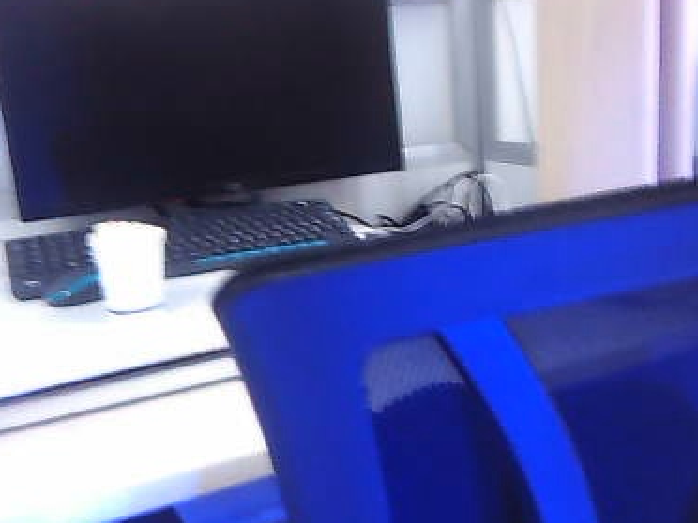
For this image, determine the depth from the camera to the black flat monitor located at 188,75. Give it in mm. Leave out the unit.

1222

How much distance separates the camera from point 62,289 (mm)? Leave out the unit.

1052

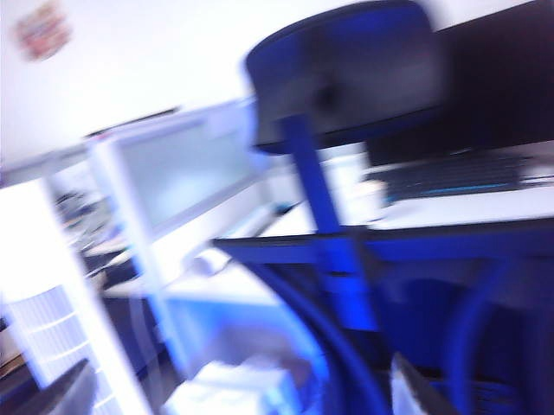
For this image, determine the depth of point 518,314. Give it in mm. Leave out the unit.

482

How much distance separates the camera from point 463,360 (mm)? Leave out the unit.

512

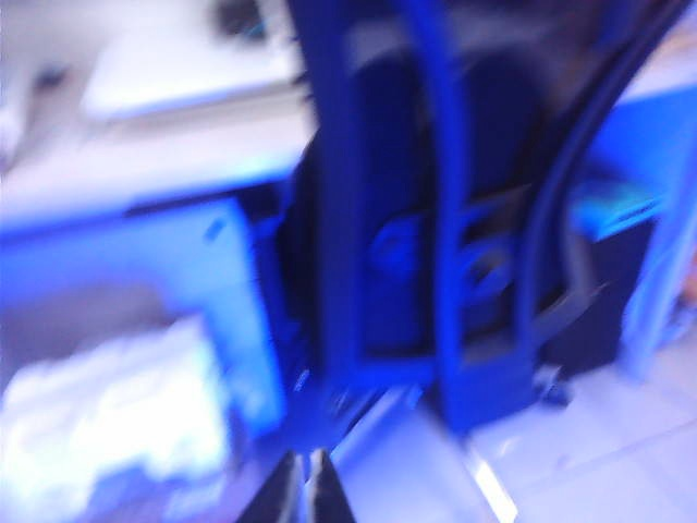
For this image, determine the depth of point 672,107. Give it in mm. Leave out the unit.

919

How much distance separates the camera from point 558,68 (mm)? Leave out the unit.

472

